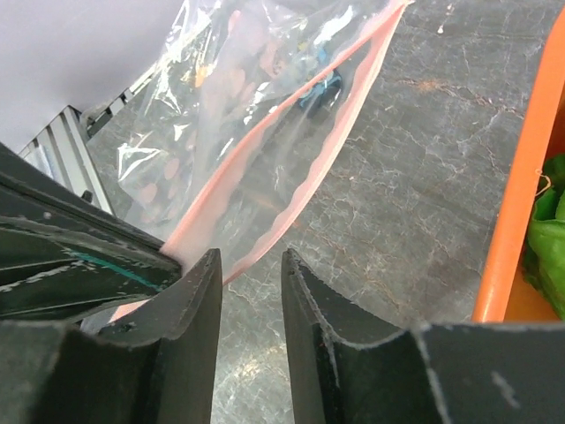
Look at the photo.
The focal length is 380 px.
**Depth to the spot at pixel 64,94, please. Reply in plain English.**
The range from the camera to the spot at pixel 64,94 is 52.1 centimetres.

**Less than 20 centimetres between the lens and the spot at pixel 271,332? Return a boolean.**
False

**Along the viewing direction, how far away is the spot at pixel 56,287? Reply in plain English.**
From where the picture was taken, the spot at pixel 56,287 is about 12.2 centimetres away.

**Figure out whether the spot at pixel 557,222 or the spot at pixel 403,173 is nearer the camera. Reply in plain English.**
When the spot at pixel 403,173 and the spot at pixel 557,222 are compared by distance to the camera, the closer is the spot at pixel 557,222.

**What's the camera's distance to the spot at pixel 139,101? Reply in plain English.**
The spot at pixel 139,101 appears at a camera distance of 47.9 centimetres.

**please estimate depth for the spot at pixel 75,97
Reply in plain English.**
The distance between the lens and the spot at pixel 75,97 is 53.2 centimetres.

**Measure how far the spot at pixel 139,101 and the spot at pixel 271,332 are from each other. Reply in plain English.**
The Euclidean distance from the spot at pixel 139,101 to the spot at pixel 271,332 measures 33.8 centimetres.

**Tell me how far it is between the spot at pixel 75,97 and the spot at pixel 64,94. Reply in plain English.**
Taking depth into account, the spot at pixel 75,97 and the spot at pixel 64,94 are 1.5 centimetres apart.

